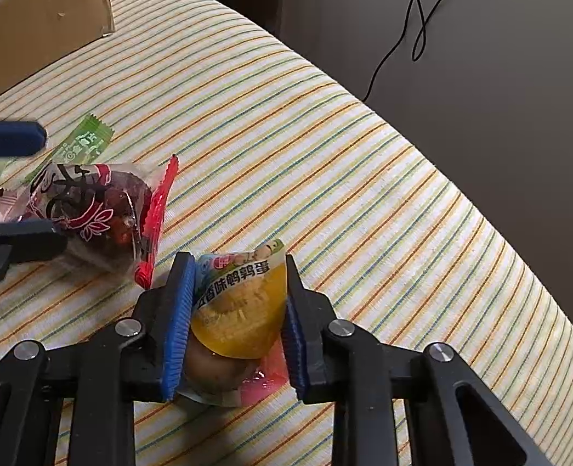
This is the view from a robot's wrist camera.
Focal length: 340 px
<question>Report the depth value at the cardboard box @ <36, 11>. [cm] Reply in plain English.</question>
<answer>The cardboard box @ <36, 11> sits 12.0 cm from the camera.</answer>
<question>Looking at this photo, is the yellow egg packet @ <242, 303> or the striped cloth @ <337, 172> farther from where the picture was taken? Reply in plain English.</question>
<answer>Checking the yellow egg packet @ <242, 303> against the striped cloth @ <337, 172>, the farther from the camera turns out to be the striped cloth.</answer>
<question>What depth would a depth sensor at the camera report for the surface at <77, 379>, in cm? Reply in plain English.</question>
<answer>As far as I can tell, the surface at <77, 379> is 6.2 cm from the camera.</answer>
